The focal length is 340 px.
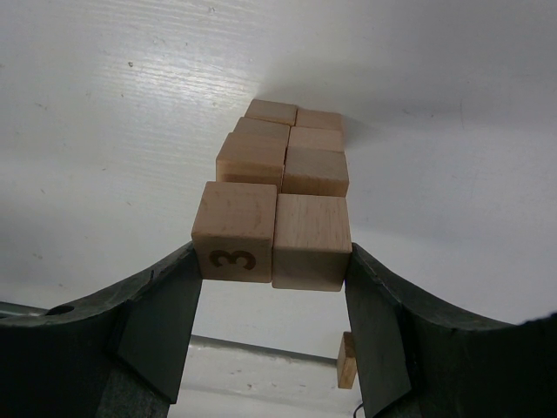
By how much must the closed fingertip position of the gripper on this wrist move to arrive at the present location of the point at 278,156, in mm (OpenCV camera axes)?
(2, -42, 9)

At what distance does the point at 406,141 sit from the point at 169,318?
191 millimetres

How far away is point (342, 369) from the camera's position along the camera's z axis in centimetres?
34.9

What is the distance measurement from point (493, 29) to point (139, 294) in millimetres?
223

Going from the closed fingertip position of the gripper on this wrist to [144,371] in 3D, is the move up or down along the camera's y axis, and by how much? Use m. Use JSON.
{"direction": "down", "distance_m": 0.024}

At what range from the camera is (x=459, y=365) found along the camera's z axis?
52 millimetres

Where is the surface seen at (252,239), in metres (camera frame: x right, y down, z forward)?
(-0.012, 0.012, 0.126)

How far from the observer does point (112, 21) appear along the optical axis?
0.203m

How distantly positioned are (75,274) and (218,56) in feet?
0.861

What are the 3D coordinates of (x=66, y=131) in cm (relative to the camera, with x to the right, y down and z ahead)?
(-15.9, -5.5, 24.7)

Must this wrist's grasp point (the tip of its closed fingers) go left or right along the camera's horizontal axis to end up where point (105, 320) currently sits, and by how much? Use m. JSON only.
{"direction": "left", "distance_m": 0.032}

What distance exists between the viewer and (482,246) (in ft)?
0.914

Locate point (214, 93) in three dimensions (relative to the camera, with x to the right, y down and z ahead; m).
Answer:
(-0.046, -0.074, 0.223)

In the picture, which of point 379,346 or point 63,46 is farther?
point 63,46

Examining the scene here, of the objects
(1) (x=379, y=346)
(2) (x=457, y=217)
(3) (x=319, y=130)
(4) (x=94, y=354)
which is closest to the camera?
(4) (x=94, y=354)

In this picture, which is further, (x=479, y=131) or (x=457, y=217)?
(x=457, y=217)

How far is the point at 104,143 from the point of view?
0.820 feet

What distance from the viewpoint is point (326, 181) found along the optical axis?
0.152m

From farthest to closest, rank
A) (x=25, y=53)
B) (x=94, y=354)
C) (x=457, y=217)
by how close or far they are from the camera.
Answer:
(x=457, y=217) → (x=25, y=53) → (x=94, y=354)

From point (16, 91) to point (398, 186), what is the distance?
0.276 metres

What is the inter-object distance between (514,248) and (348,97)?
19.0cm

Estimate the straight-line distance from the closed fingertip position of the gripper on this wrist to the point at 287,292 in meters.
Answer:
0.189

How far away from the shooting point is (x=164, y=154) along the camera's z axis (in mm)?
252

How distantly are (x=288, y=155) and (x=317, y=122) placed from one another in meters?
0.054

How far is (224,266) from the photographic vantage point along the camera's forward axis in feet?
0.449

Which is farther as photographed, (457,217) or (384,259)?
(384,259)

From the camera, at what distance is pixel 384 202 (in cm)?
26.2
